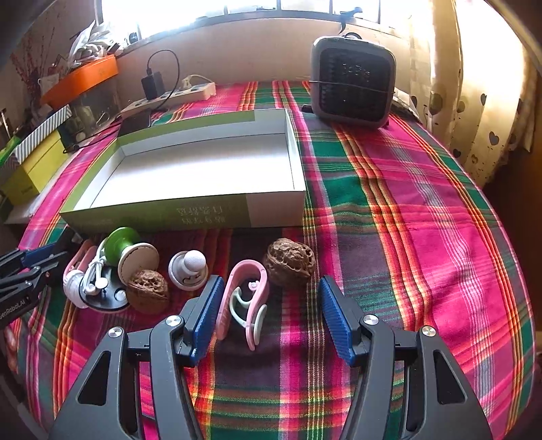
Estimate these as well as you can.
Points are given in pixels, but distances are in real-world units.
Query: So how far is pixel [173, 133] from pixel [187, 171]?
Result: 3 in
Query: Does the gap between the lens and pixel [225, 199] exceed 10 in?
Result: no
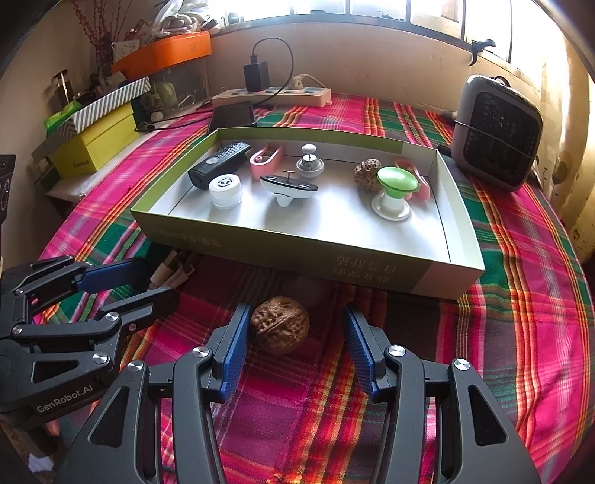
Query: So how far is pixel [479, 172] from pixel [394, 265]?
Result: 9 in
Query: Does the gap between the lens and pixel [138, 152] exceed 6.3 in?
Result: yes
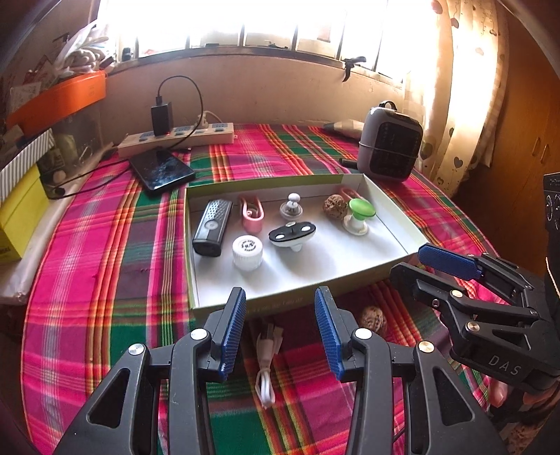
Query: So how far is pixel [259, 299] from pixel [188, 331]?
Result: 3 in
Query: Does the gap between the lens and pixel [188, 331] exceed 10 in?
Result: no
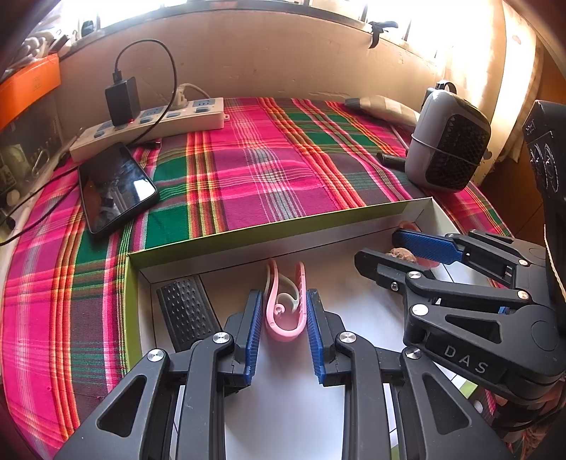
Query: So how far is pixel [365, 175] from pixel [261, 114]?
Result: 8 in
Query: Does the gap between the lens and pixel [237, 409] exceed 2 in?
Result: yes
